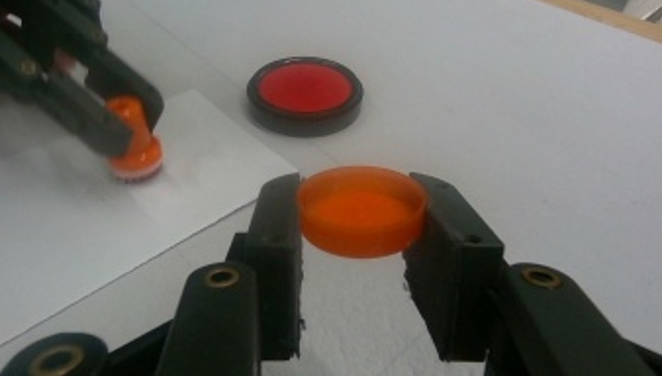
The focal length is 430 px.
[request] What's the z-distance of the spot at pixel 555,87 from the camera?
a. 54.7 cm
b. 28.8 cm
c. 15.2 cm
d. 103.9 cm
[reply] b
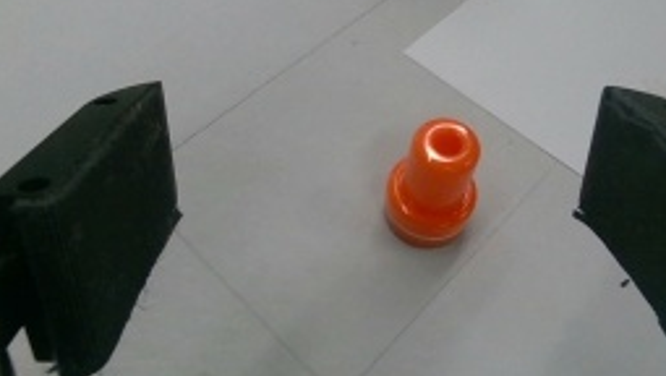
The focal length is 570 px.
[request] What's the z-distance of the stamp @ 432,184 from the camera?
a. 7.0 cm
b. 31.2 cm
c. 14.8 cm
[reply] c
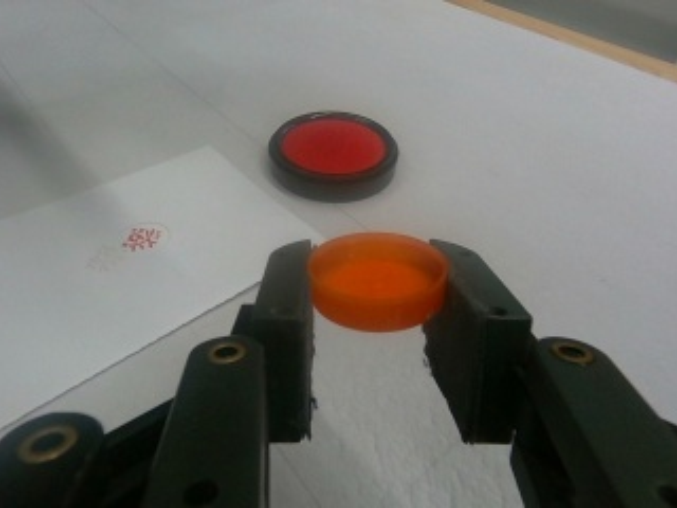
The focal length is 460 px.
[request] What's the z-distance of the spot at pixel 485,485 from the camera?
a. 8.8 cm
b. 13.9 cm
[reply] b
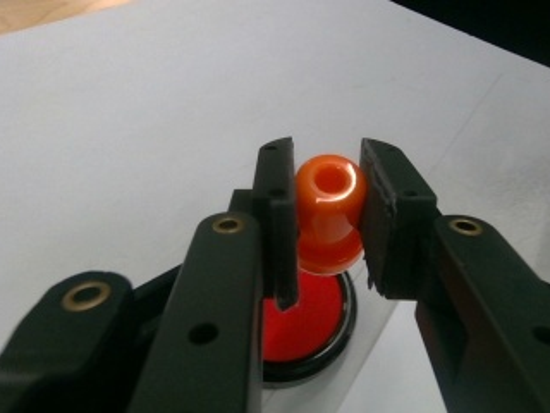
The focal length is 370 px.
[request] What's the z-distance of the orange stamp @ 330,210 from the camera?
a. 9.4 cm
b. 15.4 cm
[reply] a
